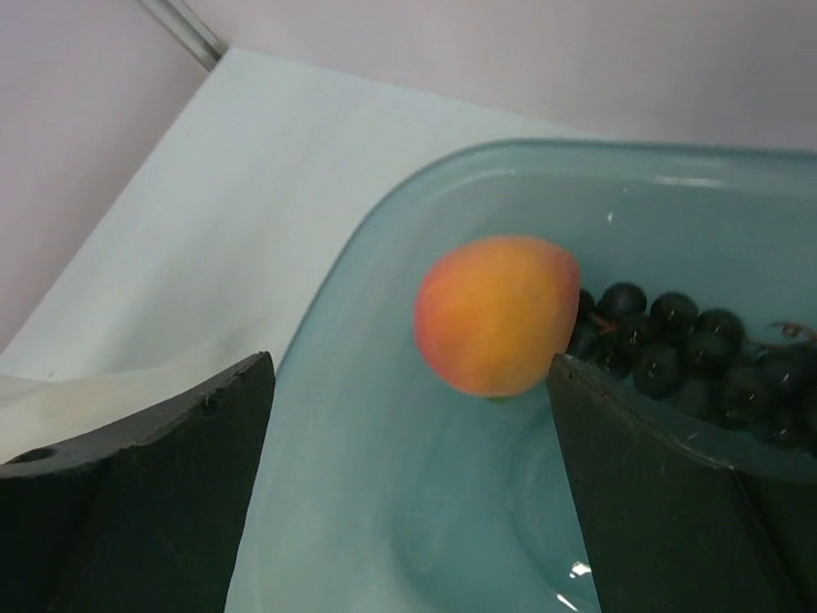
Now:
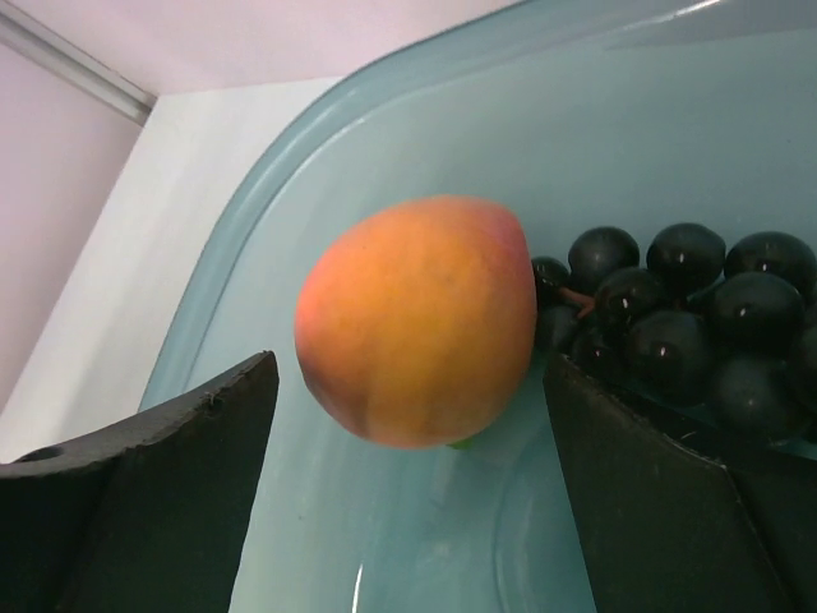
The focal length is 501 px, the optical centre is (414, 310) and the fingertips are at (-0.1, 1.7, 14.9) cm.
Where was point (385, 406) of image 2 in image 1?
[479, 366]
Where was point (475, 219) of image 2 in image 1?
[556, 262]
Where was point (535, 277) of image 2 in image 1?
[579, 304]
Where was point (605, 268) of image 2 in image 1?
[626, 309]
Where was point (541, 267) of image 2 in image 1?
[581, 296]
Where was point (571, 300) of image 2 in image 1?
[595, 321]
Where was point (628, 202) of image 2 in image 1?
[646, 270]
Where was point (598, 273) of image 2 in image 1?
[621, 311]
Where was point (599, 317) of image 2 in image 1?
[618, 338]
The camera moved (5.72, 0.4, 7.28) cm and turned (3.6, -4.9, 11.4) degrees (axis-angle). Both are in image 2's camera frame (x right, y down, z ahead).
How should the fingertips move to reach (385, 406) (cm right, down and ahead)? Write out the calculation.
Same point in image 1: (479, 366)
Lens distortion: small
Without the rotation = (479, 366) rotated by (-3.6, 4.9, -11.4) degrees = (537, 380)
Shift in x = 537 − 385 = 152 px
Pixels from centre = 537 − 414 = 123 px
Depth = (focal length × move right − pixels from centre × move ahead) ÷ shift = (501 × 5.72 − 123 × 7.28) ÷ 152 = (2865.72 − 895.44) ÷ 152 = 1970.28 ÷ 152 = 13.0 cm
Right of the camera = (x − centre x) × depth ÷ focal length = (385 − 414) × 13.0 ÷ 501 = -0.8 cm
Down from the camera = (y − centre y) × depth ÷ focal length = (406 − 310) × 13.0 ÷ 501 = 2.5 cm
From the fingertips = (right, down, depth) − fingertips = (-0.8, 2.5, 13.0) − (-0.1, 1.7, 14.9) = (-0.7, 0.8, -1.9) cm
Between the fingers? yes
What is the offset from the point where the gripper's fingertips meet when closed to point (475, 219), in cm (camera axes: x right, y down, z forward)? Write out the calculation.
Same point in image 1: (556, 262)
Lens distortion: small
Without the rotation = (556, 262) rotated by (-3.6, 4.9, -11.4) degrees = (593, 261)
Shift in x = 593 − 475 = 118 px
Pixels from centre = 593 − 414 = 179 px
Depth = (focal length × move right − pixels from centre × move ahead) ÷ shift = (501 × 5.72 − 179 × 7.28) ÷ 118 = (2865.72 − 1303.12) ÷ 118 = 1562.6 ÷ 118 = 13.2 cm
Right of the camera = (x − centre x) × depth ÷ focal length = (475 − 414) × 13.2 ÷ 501 = 1.6 cm
Down from the camera = (y − centre y) × depth ÷ focal length = (219 − 310) × 13.2 ÷ 501 = -2.4 cm
From the fingertips = (right, down, depth) − fingertips = (1.6, -2.4, 13.2) − (-0.1, 1.7, 14.9) = (1.7, -4.1, -1.7) cm
Between the fingers? no
